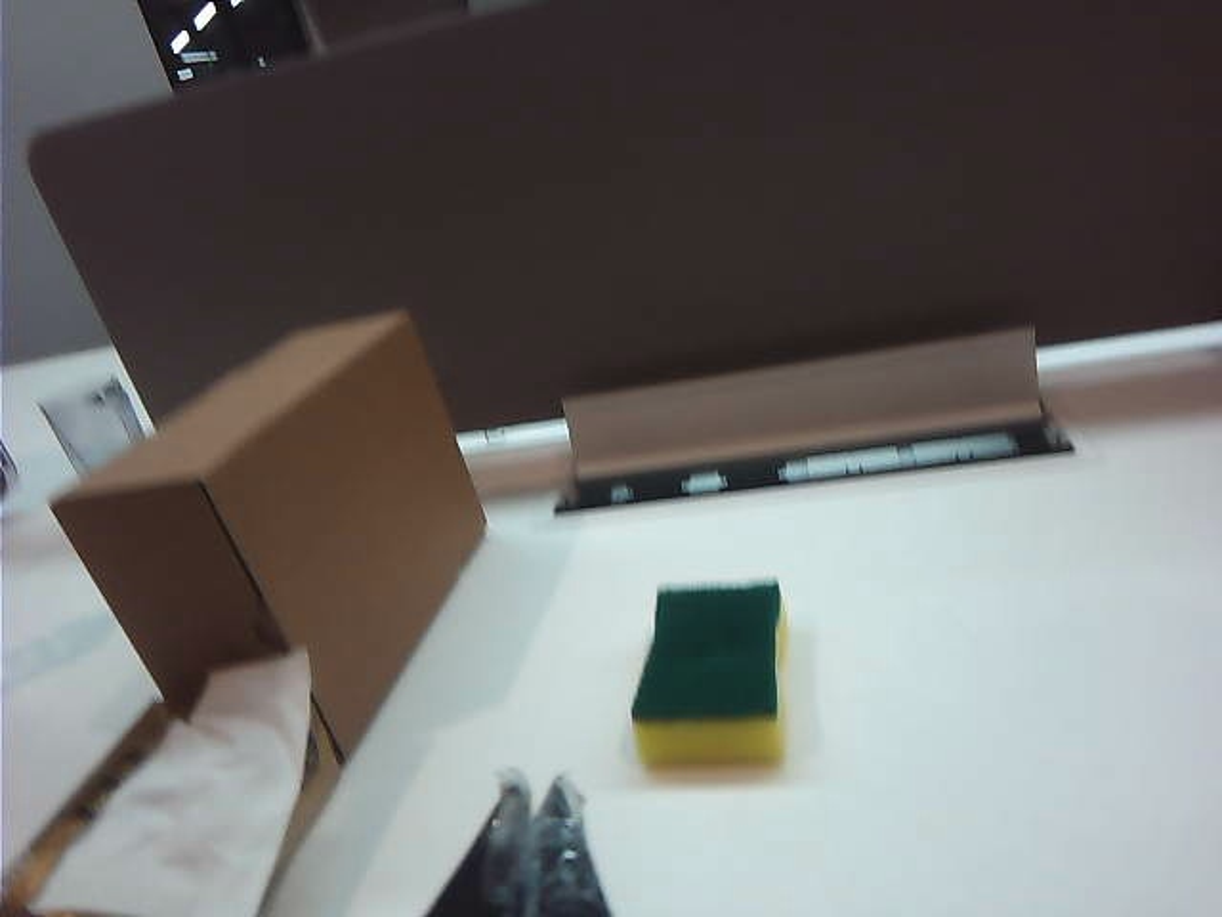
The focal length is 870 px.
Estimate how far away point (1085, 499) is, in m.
0.543
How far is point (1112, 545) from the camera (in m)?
0.496
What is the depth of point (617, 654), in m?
0.504
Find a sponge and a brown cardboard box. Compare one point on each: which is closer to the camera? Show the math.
Sponge: at (707, 707), depth ≈ 40.7 cm
Brown cardboard box: at (298, 511), depth ≈ 45.6 cm
Depths: 40.7 < 45.6
Closer to the camera: sponge
